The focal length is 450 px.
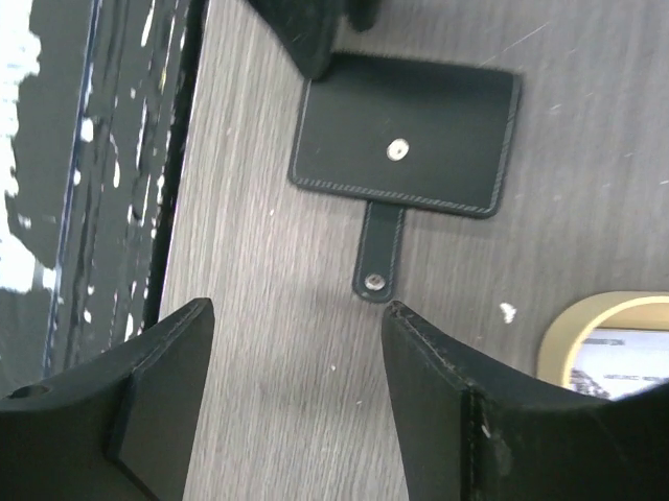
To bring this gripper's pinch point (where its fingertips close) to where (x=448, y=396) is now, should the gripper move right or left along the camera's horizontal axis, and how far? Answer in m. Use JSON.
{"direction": "right", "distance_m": 0.034}

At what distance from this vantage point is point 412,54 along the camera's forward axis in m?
0.244

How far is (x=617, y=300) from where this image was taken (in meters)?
0.200

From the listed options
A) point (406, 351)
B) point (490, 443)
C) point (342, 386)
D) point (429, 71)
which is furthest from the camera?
point (342, 386)

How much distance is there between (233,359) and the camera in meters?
0.255

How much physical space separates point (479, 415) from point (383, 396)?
0.607 feet

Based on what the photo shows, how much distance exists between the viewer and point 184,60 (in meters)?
0.258

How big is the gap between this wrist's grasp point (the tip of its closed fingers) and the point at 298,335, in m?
0.107

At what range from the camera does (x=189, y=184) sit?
10.15 inches

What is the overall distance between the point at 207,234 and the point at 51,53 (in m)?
0.149

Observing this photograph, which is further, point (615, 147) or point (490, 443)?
point (615, 147)

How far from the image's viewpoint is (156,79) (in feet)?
0.852

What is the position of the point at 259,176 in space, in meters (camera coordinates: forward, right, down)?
(0.253, -0.042, -0.041)

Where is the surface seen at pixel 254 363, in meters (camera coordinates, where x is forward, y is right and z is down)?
(0.254, -0.046, 0.065)

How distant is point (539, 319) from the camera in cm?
23.7

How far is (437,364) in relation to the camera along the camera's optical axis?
92 millimetres

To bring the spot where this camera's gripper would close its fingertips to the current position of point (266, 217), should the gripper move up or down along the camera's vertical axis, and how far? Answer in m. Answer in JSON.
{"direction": "up", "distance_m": 0.038}

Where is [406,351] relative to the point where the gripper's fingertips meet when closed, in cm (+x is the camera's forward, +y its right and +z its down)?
(-3.3, 3.2, 0.6)

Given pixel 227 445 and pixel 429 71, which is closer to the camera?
pixel 429 71

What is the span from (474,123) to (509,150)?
0.83 inches

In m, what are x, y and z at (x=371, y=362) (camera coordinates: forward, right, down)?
(0.247, 0.020, 0.061)

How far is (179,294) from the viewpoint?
0.259 meters

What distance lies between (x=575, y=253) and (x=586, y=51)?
101 mm

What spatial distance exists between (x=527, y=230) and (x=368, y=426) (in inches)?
5.25

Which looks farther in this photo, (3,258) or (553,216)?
(3,258)

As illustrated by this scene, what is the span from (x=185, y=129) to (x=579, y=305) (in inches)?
8.99

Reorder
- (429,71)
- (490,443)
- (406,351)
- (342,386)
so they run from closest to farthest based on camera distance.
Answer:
(490,443)
(406,351)
(429,71)
(342,386)
